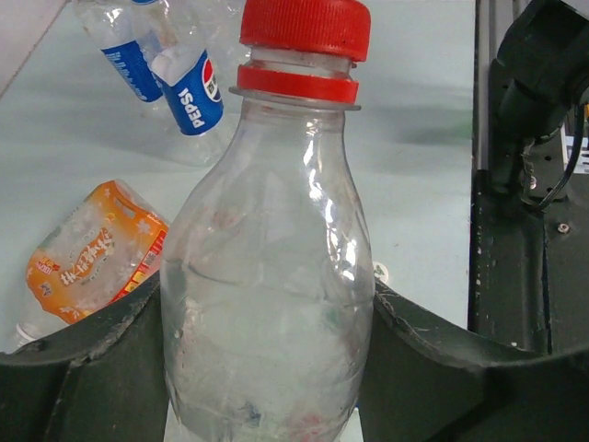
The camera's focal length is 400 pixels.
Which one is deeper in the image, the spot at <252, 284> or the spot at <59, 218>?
spot at <59, 218>
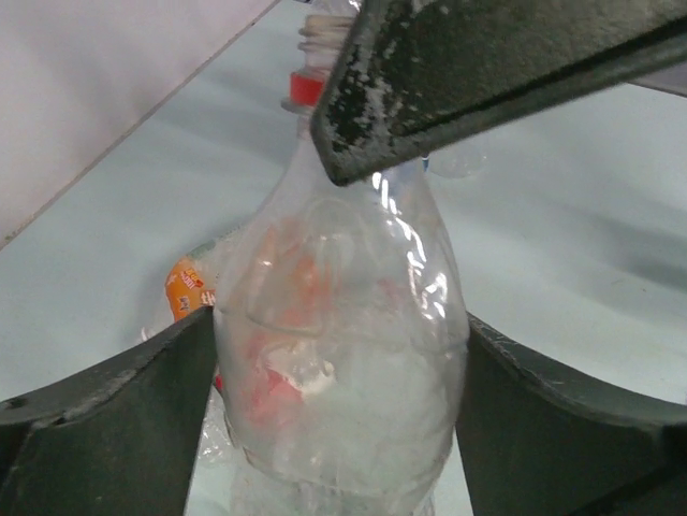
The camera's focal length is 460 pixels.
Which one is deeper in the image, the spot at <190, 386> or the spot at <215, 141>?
spot at <215, 141>
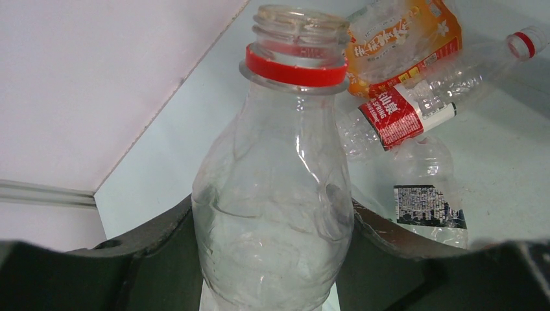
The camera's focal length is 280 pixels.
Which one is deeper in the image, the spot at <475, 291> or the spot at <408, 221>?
spot at <408, 221>
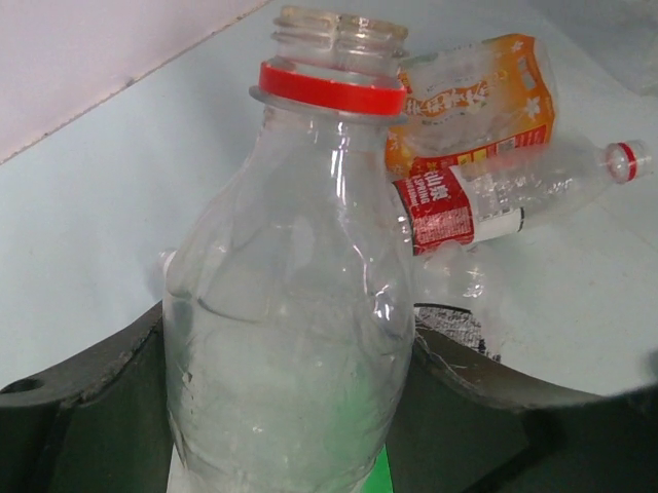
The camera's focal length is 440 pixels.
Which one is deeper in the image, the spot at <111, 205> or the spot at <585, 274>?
spot at <111, 205>
